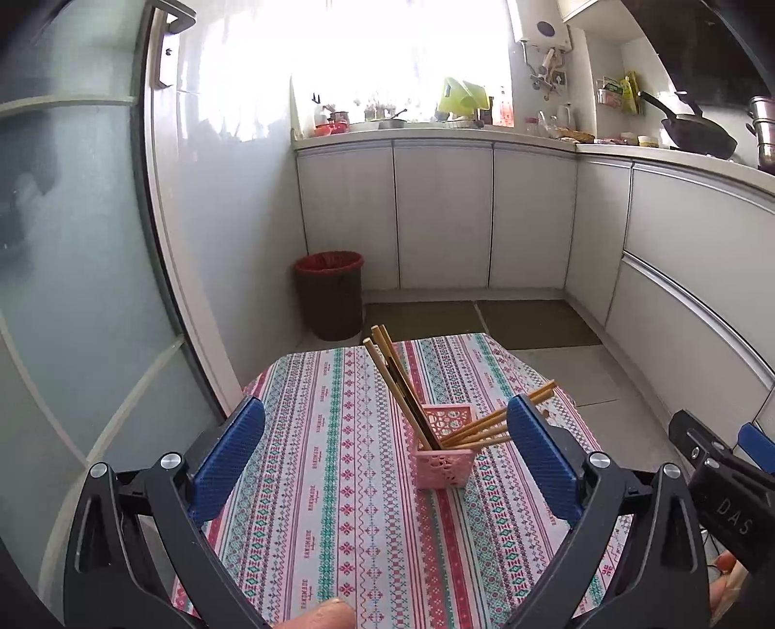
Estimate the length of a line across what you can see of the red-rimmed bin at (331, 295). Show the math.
Physical size ≈ 36.8 cm
Opposite edges: (328, 251), (328, 341)
Size in the image = 341 − 251 = 90 px
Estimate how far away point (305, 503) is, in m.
0.331
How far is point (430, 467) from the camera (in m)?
0.317
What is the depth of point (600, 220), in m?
0.891
